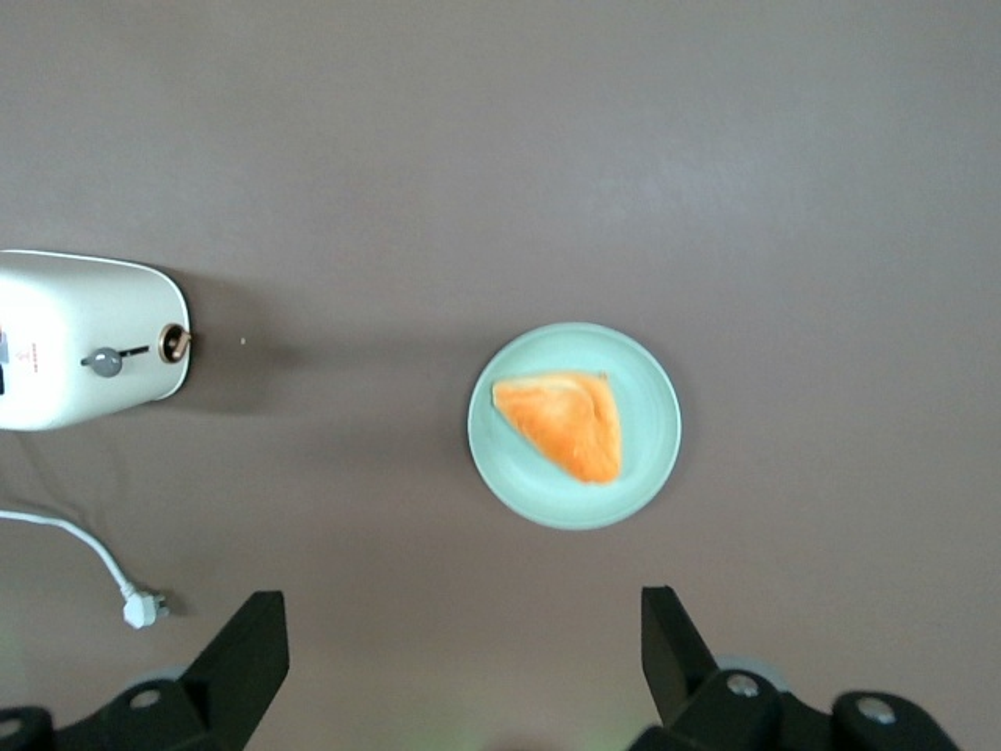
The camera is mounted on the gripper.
Question: What's the range from the camera to the pale green plate located at (523, 477)?
[1] 35.8 centimetres
[2] 59.5 centimetres
[3] 21.6 centimetres
Answer: [2]

Question: What does the pale green plate located at (523, 477) measure across?
[1] 33.4 centimetres
[2] 19.9 centimetres
[3] 11.9 centimetres
[4] 56.0 centimetres
Answer: [2]

